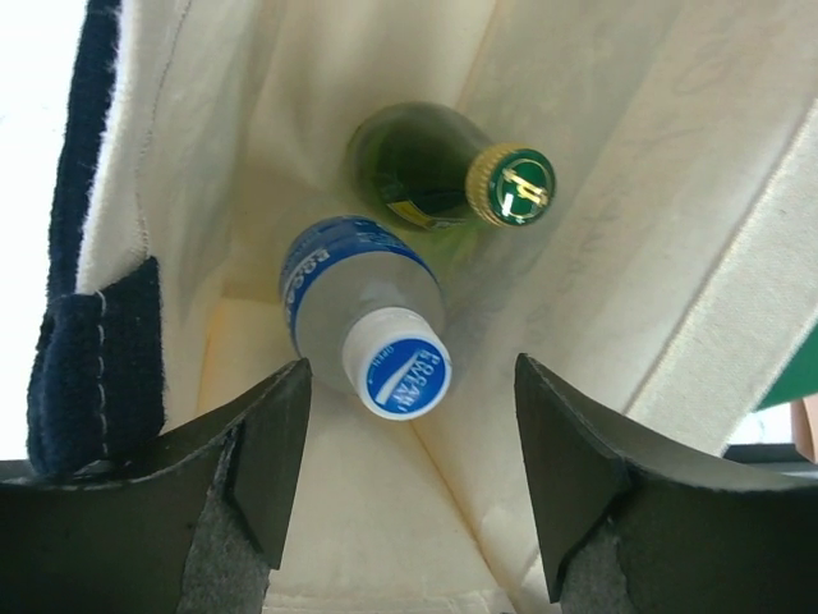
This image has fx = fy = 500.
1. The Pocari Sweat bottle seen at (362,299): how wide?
5.8 cm
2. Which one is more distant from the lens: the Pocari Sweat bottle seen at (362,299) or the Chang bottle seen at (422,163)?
the Chang bottle
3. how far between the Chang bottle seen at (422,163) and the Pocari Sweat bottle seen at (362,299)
8.0 cm
